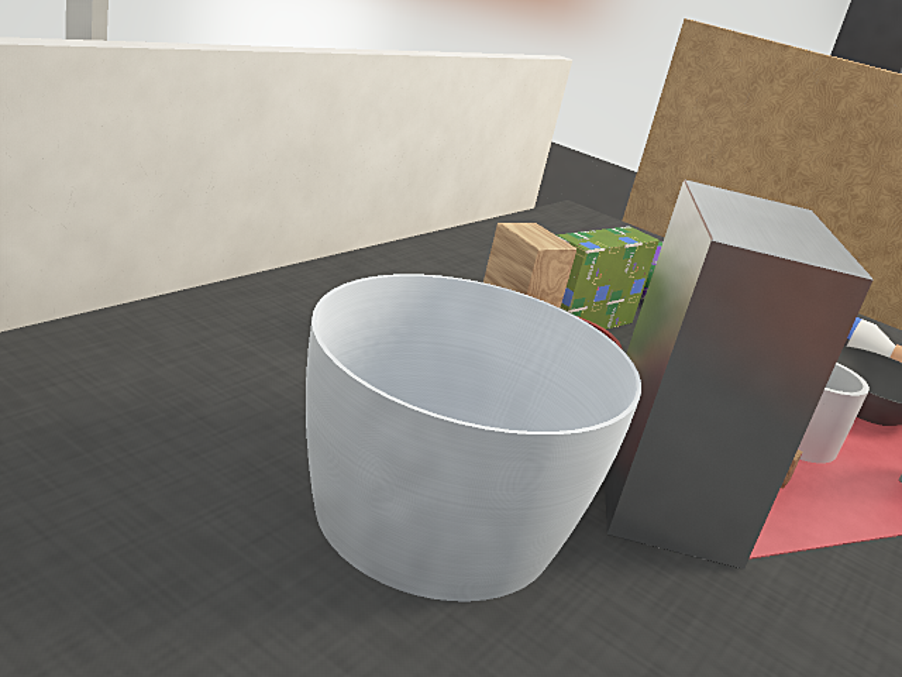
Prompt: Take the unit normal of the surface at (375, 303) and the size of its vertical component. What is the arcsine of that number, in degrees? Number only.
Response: 3

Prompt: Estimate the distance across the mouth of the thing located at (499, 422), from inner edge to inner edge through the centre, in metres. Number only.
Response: 0.167

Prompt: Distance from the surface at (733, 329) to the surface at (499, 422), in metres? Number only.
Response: 0.160

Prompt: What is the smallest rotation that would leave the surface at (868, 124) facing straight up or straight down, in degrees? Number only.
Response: 90

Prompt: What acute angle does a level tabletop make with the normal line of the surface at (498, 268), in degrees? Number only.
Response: 0

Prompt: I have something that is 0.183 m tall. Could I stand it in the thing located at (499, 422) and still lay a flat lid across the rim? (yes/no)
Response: No.

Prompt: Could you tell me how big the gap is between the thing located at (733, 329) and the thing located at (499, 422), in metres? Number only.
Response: 0.017

